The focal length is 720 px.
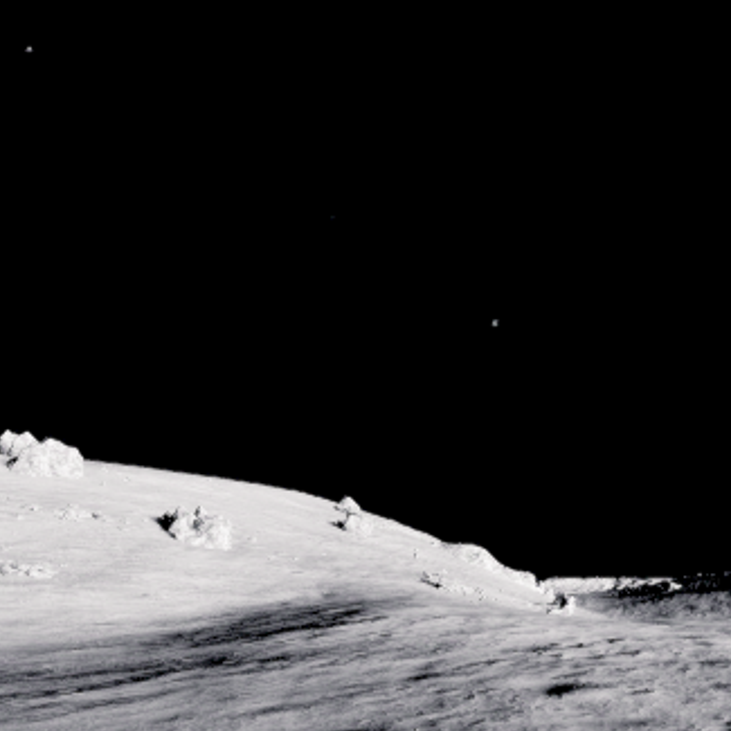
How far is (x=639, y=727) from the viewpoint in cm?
849

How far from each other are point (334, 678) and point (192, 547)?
46910 millimetres

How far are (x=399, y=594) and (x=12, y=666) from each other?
1146 inches

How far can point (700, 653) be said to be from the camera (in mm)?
16057

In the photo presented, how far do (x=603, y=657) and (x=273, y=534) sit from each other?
195 ft

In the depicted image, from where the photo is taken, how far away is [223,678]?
48.5 ft

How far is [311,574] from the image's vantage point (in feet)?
180

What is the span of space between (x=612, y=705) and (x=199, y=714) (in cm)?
650

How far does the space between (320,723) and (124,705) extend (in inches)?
170

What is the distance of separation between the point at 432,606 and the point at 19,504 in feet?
134

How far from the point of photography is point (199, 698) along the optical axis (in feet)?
40.6

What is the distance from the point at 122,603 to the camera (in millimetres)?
39494

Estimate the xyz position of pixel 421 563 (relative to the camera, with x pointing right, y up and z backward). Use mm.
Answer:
(6140, -21701, -74305)

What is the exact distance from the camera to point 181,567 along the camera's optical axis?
51.0m

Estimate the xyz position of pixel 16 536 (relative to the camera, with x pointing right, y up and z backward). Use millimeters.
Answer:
(-24157, -12598, -51926)

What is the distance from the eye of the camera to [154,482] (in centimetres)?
8125

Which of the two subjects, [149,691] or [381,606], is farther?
[381,606]

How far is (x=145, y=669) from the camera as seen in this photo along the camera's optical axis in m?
17.3

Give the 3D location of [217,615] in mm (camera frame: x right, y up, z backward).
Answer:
(-7879, -13683, -37794)
